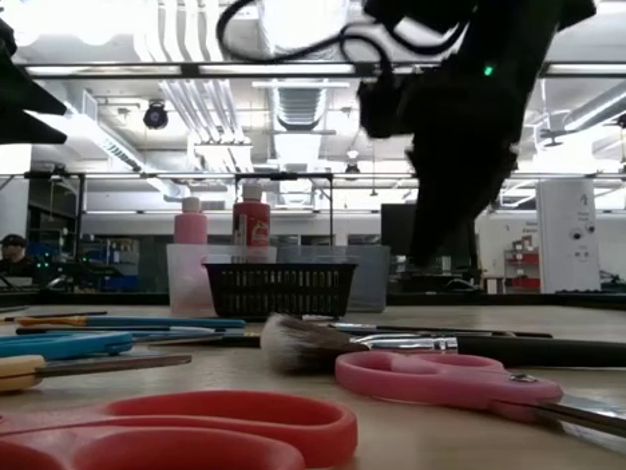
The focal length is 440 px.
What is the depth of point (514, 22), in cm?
27.8
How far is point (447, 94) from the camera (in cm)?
22.6
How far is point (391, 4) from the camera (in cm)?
28.7
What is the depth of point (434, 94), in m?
0.229
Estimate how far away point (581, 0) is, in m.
0.292
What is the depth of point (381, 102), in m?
0.301
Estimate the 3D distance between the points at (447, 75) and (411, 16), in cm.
4.6
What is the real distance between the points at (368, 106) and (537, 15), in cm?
11.6
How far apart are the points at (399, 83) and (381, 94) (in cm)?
2.5
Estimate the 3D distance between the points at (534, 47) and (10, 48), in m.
0.520
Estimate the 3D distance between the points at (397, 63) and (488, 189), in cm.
10.2
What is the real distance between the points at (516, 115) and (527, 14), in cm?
11.0
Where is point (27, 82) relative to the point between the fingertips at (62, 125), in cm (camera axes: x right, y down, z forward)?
-0.9, -3.0, -4.8
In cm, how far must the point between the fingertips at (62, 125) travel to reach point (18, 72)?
6.6
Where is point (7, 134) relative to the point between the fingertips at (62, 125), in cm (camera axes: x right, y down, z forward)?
-6.6, 0.8, 0.9
